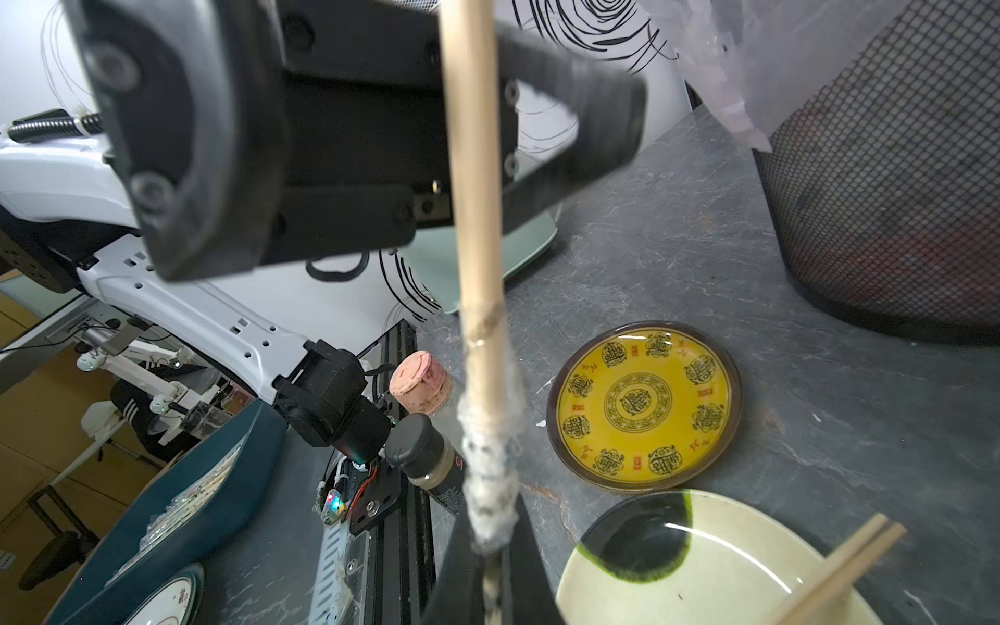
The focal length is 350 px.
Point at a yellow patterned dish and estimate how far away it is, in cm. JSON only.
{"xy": [644, 396], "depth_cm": 28.8}
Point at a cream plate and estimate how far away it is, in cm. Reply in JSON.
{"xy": [682, 556], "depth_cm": 20.4}
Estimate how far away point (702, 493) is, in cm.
20.6
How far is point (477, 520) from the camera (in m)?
0.068
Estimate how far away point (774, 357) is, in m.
0.255
